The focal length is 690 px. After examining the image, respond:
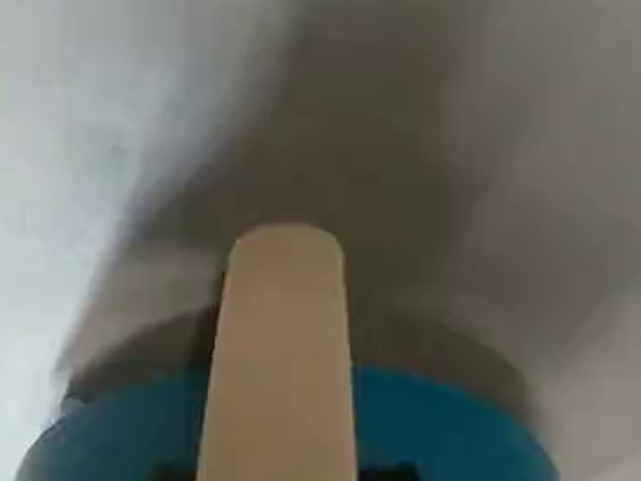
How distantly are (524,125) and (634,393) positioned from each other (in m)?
0.142

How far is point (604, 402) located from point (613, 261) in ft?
0.259

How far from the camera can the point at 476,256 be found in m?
0.232

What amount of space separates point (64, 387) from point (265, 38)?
0.542ft

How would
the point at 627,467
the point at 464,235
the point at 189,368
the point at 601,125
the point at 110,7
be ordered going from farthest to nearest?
the point at 627,467
the point at 189,368
the point at 464,235
the point at 601,125
the point at 110,7

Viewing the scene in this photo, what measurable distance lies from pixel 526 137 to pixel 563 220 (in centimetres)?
3.6

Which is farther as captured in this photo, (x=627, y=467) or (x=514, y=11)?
(x=627, y=467)

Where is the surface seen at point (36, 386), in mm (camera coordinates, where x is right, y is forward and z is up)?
(-113, 269, -58)

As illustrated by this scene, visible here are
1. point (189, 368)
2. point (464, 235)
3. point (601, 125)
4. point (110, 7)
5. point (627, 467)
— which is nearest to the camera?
point (110, 7)

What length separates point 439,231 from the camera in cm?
22.5

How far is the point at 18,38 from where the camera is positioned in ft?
0.599

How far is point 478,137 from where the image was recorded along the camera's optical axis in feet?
0.667

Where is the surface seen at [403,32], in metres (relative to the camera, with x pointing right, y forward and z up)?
(0.022, 0.183, 0.054)

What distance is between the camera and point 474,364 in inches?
10.47

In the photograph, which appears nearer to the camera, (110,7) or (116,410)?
(110,7)

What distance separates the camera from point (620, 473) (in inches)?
12.42

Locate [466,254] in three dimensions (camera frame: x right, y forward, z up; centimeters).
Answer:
(4.9, 23.1, -0.5)

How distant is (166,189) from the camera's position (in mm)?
213

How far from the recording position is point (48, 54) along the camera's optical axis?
0.609 feet

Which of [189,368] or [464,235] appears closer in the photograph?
[464,235]

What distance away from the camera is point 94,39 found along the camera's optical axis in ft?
0.601

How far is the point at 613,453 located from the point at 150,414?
213 millimetres

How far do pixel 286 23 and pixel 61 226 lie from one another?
0.323 feet
